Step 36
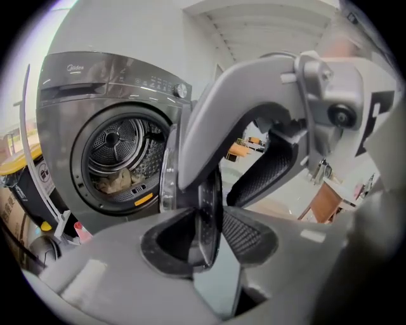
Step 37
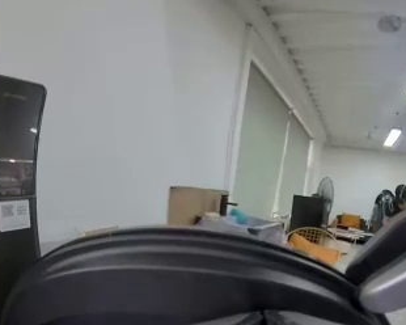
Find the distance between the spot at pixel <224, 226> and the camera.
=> Approximately 121.0 cm
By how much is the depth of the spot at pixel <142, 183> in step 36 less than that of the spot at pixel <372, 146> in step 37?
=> 368.3 cm
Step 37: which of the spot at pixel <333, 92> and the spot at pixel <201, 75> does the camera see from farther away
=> The spot at pixel <333, 92>
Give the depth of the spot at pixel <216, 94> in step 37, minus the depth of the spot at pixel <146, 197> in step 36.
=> 122.5 cm
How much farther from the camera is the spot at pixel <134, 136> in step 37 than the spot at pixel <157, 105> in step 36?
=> 82.5 cm
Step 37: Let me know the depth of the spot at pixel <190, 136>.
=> Approximately 143.5 cm
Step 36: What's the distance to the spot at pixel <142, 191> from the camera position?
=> Approximately 40.7 cm
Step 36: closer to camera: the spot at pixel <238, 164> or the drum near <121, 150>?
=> The drum near <121, 150>
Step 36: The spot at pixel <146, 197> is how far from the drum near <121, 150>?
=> Approximately 46.6 cm
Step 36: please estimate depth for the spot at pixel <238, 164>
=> Approximately 264.5 cm
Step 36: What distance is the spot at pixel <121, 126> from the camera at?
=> Approximately 52.8 cm
